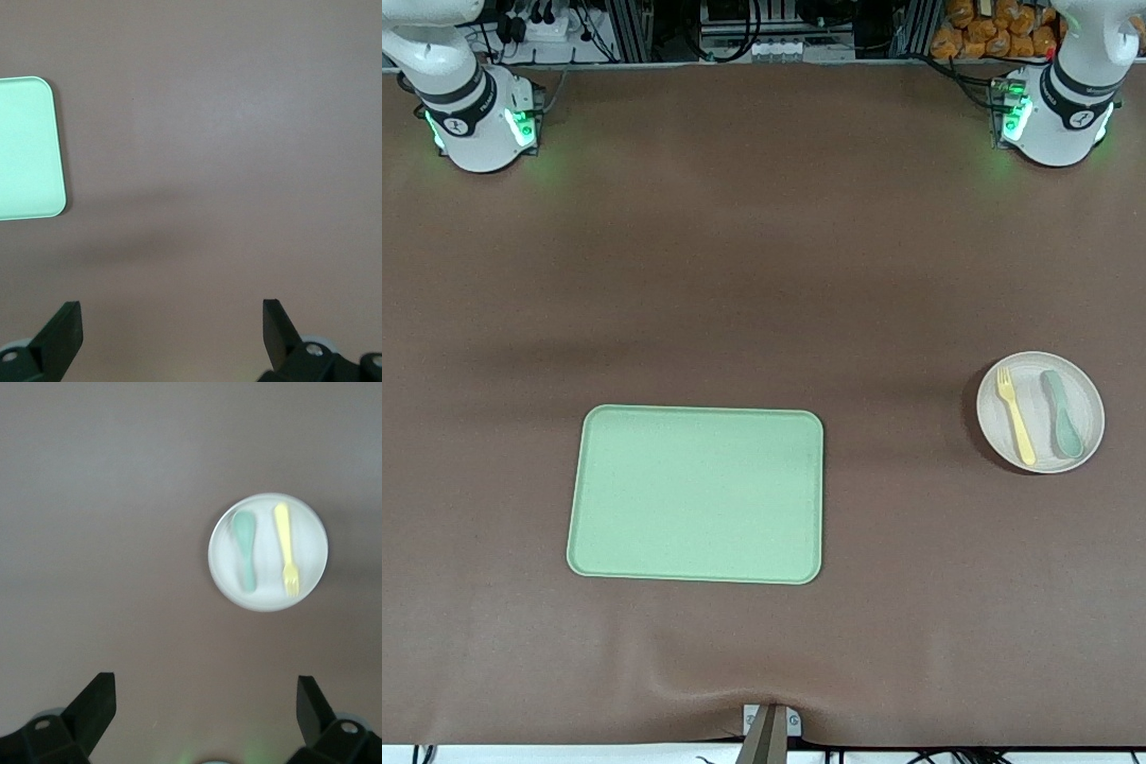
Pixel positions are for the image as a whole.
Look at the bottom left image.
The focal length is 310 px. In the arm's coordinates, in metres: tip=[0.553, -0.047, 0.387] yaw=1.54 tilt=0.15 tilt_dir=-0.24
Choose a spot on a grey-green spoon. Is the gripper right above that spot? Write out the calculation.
Grey-green spoon: at (245, 549)
Going straight down, the gripper lands at: (227, 559)
Offset right in the image ≈ 0.032 m
Offset up in the image ≈ 0.018 m
Image right, in the arm's axes = (cos(yaw), sin(yaw)) = (cos(1.54), sin(1.54)) = (0.031, 1.000)
Image up, in the arm's axes = (-sin(yaw), cos(yaw)) = (-1.000, 0.031)
Move = offset right × image right + offset up × image up = 0.032 × (0.031, 1.000) + 0.018 × (-1.000, 0.031) = (-0.017, 0.033) m
New position = tip + move = (0.553, -0.047) + (-0.017, 0.033) = (0.536, -0.014) m
Distance to move = √((-0.017)² + 0.033²) = 0.037 m
Lined up (within 0.02 m)? 0.037 ≥ 0.02, so no
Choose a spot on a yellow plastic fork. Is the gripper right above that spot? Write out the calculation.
Yellow plastic fork: at (286, 545)
Going straight down, the gripper lands at: (227, 559)
Offset right in the image ≈ 0.103 m
Offset up in the image ≈ 0.024 m
Image right, in the arm's axes = (cos(yaw), sin(yaw)) = (cos(1.54), sin(1.54)) = (0.031, 1.000)
Image up, in the arm's axes = (-sin(yaw), cos(yaw)) = (-1.000, 0.031)
Move = offset right × image right + offset up × image up = 0.103 × (0.031, 1.000) + 0.024 × (-1.000, 0.031) = (-0.021, 0.104) m
New position = tip + move = (0.553, -0.047) + (-0.021, 0.104) = (0.532, 0.057) m
Distance to move = √((-0.021)² + 0.104²) = 0.106 m
Lined up (within 0.02 m)? 0.106 ≥ 0.02, so no
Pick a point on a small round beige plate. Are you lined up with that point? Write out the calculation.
Small round beige plate: at (310, 549)
Going straight down, the gripper lands at: (227, 559)
Offset right in the image ≈ 0.146 m
Offset up in the image ≈ 0.016 m
Image right, in the arm's axes = (cos(yaw), sin(yaw)) = (cos(1.54), sin(1.54)) = (0.031, 1.000)
Image up, in the arm's axes = (-sin(yaw), cos(yaw)) = (-1.000, 0.031)
Move = offset right × image right + offset up × image up = 0.146 × (0.031, 1.000) + 0.016 × (-1.000, 0.031) = (-0.011, 0.146) m
New position = tip + move = (0.553, -0.047) + (-0.011, 0.146) = (0.542, 0.099) m
Distance to move = √((-0.011)² + 0.146²) = 0.146 m
Lined up (within 0.02 m)? 0.146 ≥ 0.02, so no
